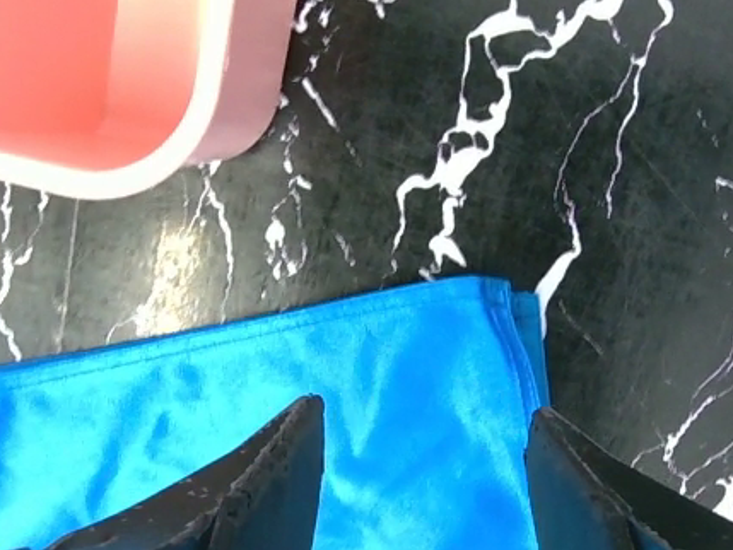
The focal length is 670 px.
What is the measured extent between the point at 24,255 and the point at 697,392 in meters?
0.235

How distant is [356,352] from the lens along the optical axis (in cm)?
22.9

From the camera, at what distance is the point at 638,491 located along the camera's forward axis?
0.089 metres

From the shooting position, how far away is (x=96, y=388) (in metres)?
0.242

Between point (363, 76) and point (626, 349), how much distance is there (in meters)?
0.124

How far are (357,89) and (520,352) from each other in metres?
0.100

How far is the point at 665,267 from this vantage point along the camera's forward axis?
213mm

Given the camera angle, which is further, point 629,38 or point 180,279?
point 180,279

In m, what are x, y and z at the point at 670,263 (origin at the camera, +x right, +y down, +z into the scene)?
(0.100, -0.004, 0.213)

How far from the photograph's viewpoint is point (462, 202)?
21.9cm

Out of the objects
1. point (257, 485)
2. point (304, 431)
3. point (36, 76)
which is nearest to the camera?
point (257, 485)

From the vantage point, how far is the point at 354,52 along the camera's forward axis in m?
0.217

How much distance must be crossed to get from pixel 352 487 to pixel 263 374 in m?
0.052

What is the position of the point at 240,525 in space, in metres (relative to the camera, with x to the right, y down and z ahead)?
(-0.016, 0.032, 0.085)

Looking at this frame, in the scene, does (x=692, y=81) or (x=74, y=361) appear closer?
(x=692, y=81)

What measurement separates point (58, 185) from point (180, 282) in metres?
0.090

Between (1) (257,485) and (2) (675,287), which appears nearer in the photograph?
(1) (257,485)

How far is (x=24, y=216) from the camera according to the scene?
0.237 meters

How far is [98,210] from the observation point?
23.4 cm

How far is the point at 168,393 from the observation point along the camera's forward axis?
0.240 metres

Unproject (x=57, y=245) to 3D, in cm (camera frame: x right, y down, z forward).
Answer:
(-10.4, -1.0, 23.8)

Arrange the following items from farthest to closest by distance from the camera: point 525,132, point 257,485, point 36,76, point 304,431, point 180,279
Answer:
point 180,279, point 525,132, point 36,76, point 304,431, point 257,485
